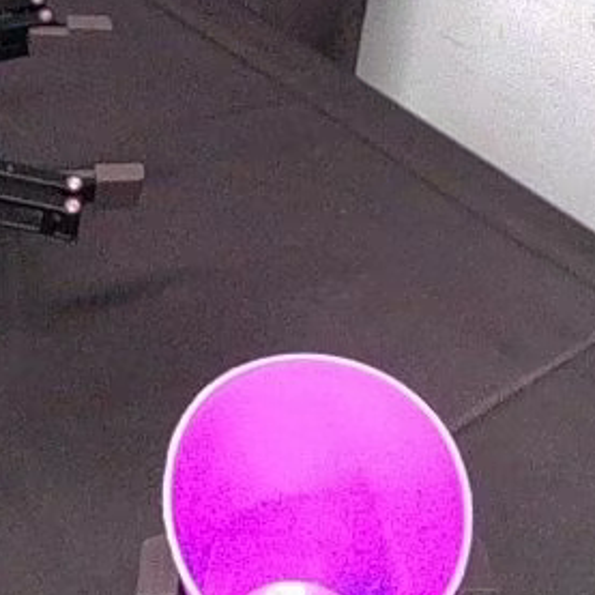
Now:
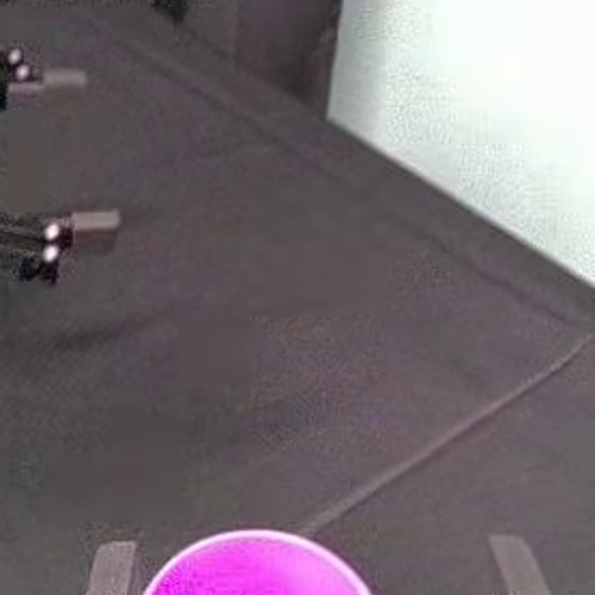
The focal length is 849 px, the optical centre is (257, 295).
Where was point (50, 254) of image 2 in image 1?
[71, 207]
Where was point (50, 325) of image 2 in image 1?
[68, 283]
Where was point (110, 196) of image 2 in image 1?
[133, 150]
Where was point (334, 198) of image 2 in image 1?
[363, 160]
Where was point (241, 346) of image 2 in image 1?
[266, 310]
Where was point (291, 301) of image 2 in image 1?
[318, 265]
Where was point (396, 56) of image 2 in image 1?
[425, 18]
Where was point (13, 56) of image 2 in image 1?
out of view
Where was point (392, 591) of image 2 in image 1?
hidden
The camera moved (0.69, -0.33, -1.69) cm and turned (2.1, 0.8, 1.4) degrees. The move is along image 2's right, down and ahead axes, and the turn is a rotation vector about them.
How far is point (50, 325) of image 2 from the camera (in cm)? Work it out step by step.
Same point in image 1: (68, 283)
Lens distortion: small
Without the rotation = (68, 283) rotated by (-2.1, -0.8, -1.4) degrees = (56, 319)
Disparity in x = 56 - 50 = 6 px, too small to triangulate
Depth by eye ~ 43.4 cm
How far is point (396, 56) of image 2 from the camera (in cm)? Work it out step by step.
Same point in image 1: (425, 18)
Lens distortion: small
Without the rotation = (425, 18) rotated by (-2.1, -0.8, -1.4) degrees = (405, 49)
Disparity in x = 405 - 396 = 9 px, too small to triangulate
Depth by eye ~ 93.8 cm
